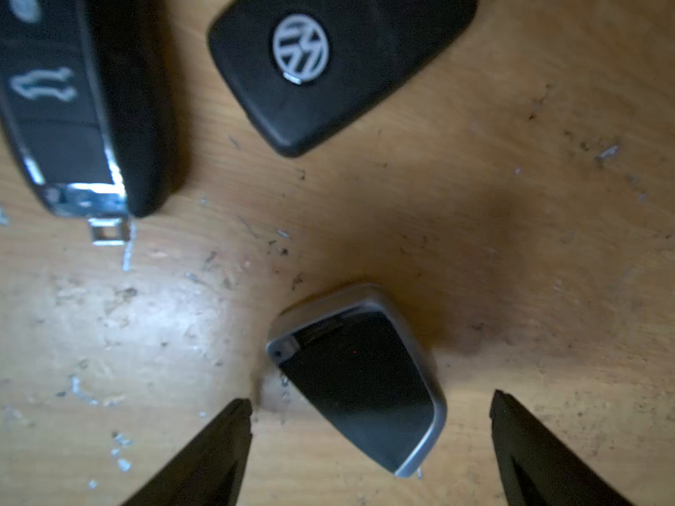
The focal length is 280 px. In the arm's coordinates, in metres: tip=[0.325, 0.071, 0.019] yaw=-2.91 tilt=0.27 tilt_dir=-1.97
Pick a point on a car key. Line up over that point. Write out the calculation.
Car key: at (358, 380)
Where the gripper would land: (366, 410)
Error right in the image ≈ -0.003 m
Error up in the image ≈ 0.011 m
Image right, in the arm's axes = (cos(yaw), sin(yaw)) = (cos(-2.91), sin(-2.91)) = (-0.973, -0.230)
Image up, in the arm's axes = (-sin(yaw), cos(yaw)) = (0.230, -0.973)
Move = error right · image right + error up · image up = -0.003 · (-0.973, -0.230) + 0.011 · (0.230, -0.973) = (0.005, -0.010) m
Target = tip + move = (0.325, 0.071) + (0.005, -0.010) = (0.330, 0.061) m
Length of the move = √(0.005² + (-0.010)²) = 0.011 m
Lined up before the move (within 0.02 m)? 0.011 < 0.02, so yes
